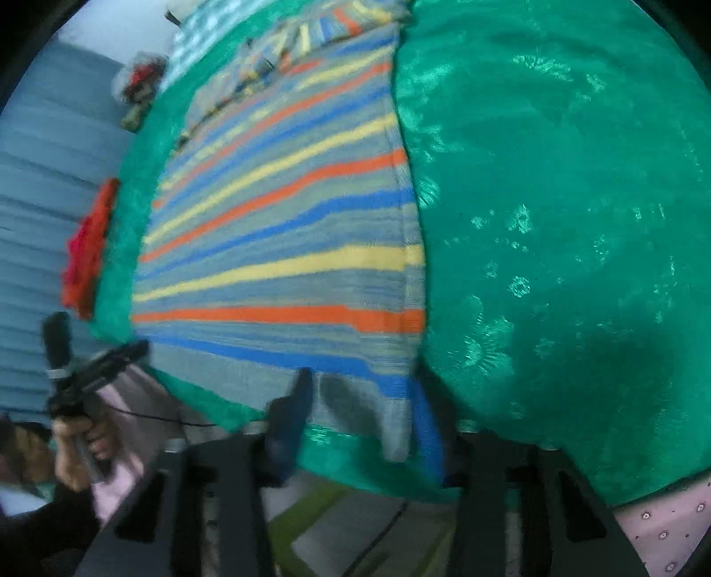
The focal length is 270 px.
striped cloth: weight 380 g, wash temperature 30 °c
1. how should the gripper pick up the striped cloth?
pinch the near edge gently and lift slowly
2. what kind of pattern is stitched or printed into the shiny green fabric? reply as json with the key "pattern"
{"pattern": "floral"}
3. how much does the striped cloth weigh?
the striped cloth weighs 380 g.
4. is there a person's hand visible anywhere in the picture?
yes, there's a hand on the left side holding a black device.
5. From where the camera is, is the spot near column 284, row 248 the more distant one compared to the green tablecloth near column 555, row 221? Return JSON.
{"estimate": true}
